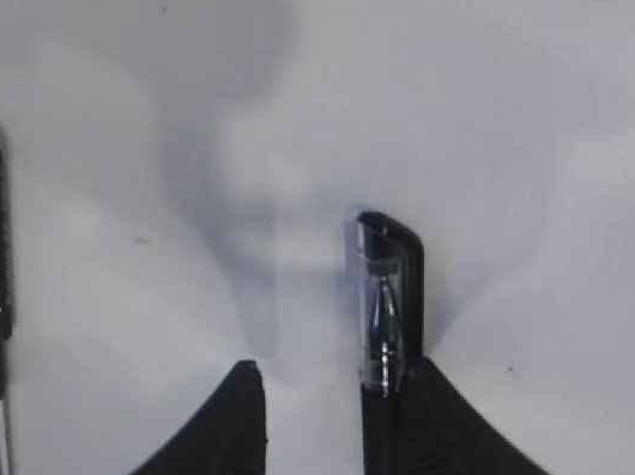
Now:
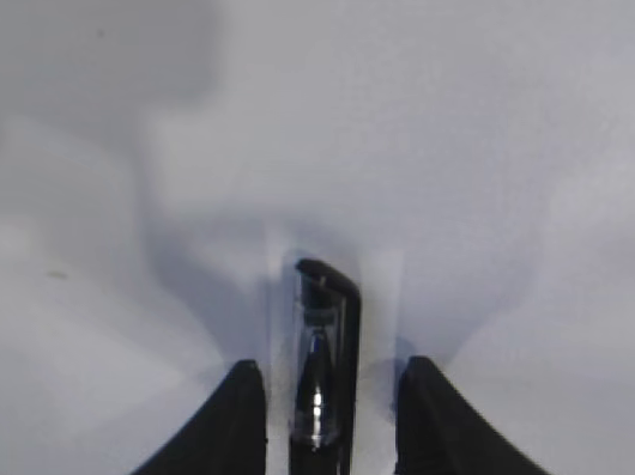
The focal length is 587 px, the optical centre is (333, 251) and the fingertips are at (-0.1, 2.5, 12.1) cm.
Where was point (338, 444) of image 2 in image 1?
[405, 391]
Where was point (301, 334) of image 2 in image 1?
[366, 285]
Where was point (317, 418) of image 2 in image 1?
[385, 365]
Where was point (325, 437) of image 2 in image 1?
[394, 383]
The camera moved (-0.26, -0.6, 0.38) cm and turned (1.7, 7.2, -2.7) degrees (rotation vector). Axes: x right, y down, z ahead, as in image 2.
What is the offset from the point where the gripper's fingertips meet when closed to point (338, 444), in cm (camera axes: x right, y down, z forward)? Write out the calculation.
Same point in image 1: (405, 391)
Lens distortion: small
Corrected for the turn = (405, 391) rotated by (-1.7, -7.2, 2.7) degrees = (324, 410)
Shift in y = 410 - 444 = -34 px
Pixels from centre = 410 - 251 = 159 px
Depth = (focal length * move down - pixels from centre * move ahead) / shift = (587 * (-0.6) - 159 * 0.38) / (-34) = (-352.2 - 60.42) / (-34) = -412.62 / (-34) = 12.1 cm
Right of the camera = (x - centre x) * depth / focal length = (338 - 333) * 12.1 / 587 = 0.1 cm
Down from the camera = (y - centre y) * depth / focal length = (444 - 251) * 12.1 / 587 = 4.0 cm
From the fingertips = (right, down, depth) - fingertips = (0.1, 4.0, 12.1) - (-0.1, 2.5, 12.1) = (0.2, 1.5, 0.0) cm
Between the fingers? maybe
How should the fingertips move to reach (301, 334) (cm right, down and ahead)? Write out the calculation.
Same point in image 1: (366, 285)
Lens distortion: small
Corrected for the turn = (366, 285) rotated by (-1.7, -7.2, 2.7) degrees = (290, 302)
Shift in y = 302 - 334 = -32 px
Pixels from centre = 302 - 251 = 51 px
Depth = (focal length * move down - pixels from centre * move ahead) / shift = (587 * (-0.6) - 51 * 0.38) / (-32) = (-352.2 - 19.38) / (-32) = -371.58 / (-32) = 11.6 cm
Right of the camera = (x - centre x) * depth / focal length = (301 - 333) * 11.6 / 587 = -0.6 cm
Down from the camera = (y - centre y) * depth / focal length = (334 - 251) * 11.6 / 587 = 1.6 cm
From the fingertips = (right, down, depth) - fingertips = (-0.6, 1.6, 11.6) - (-0.1, 2.5, 12.1) = (-0.5, -0.9, -0.5) cm
Between the fingers? maybe
